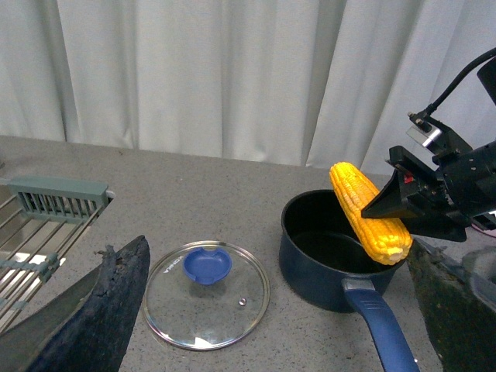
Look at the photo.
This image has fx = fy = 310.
Measure the sideways offset of the corn located at (x=386, y=240) from the jaws.
=> Looks like 125 millimetres right.
Give the distance from the end effector fingertips to the pot located at (x=328, y=267).
=> Approximately 278 millimetres.
Tell me how much farther the gripper must advance to line up with the lid located at (x=207, y=294).
=> Looks like 211 millimetres.
Exercise: find the lateral displacement from the fingertips to the lid located at (x=207, y=294).
=> Maybe 64 millimetres left.
What is the projected distance from the fingertips to the corn located at (x=386, y=240) along the approach direction?
=> 156 millimetres in the pointing direction.
